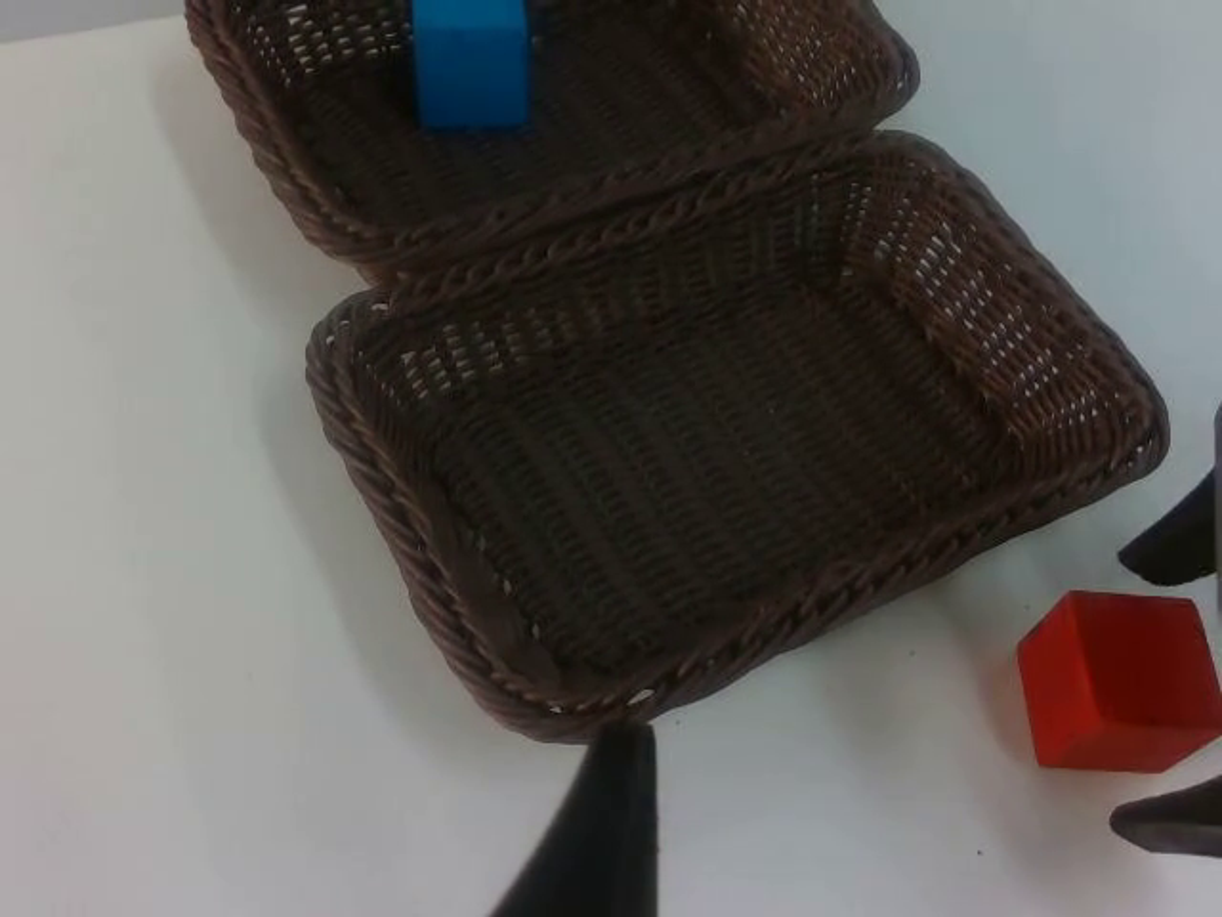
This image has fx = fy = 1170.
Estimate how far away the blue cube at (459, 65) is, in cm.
52.2
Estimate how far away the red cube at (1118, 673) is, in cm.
43.5
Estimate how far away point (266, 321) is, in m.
0.508
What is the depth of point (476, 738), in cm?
41.9
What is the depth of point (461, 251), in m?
0.451
